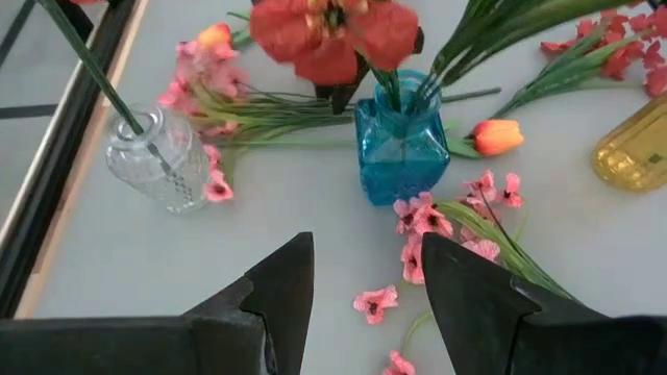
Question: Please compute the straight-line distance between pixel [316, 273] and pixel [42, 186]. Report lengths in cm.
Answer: approx 28.8 centimetres

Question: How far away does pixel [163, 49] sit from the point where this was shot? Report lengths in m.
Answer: About 0.446 metres.

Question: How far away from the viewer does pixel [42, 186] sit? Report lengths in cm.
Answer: Looks like 33.2 centimetres.

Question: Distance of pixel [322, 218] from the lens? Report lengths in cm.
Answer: Approximately 32.6 centimetres.

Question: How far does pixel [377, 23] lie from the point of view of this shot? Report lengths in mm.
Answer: About 184 millimetres from the camera.

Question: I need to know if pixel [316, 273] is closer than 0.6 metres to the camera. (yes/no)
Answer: Yes

